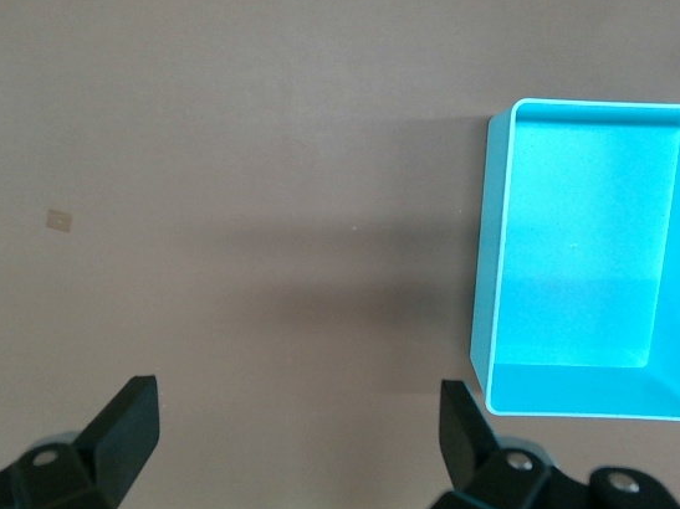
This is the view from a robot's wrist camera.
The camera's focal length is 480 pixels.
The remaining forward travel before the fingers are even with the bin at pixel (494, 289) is 317 mm.
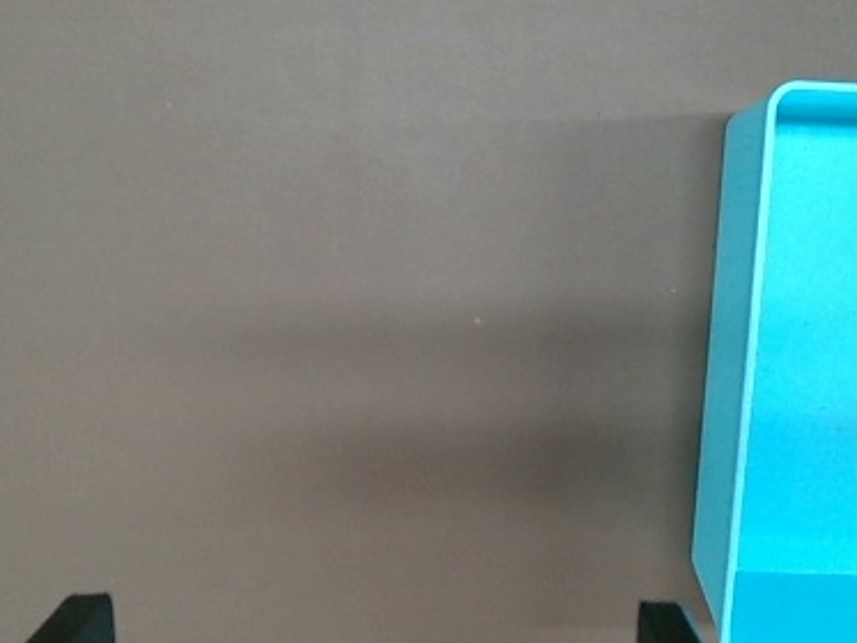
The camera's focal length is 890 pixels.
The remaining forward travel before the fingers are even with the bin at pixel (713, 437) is 372 mm.
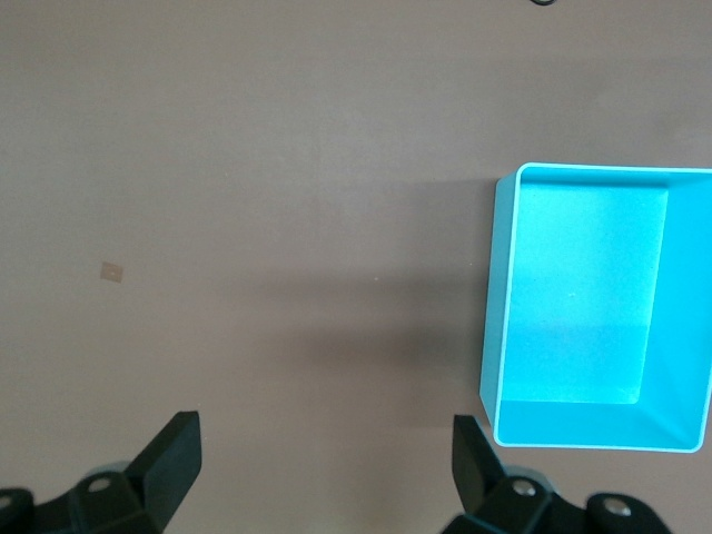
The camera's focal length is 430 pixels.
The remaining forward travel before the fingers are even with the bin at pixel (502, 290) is 325 mm.
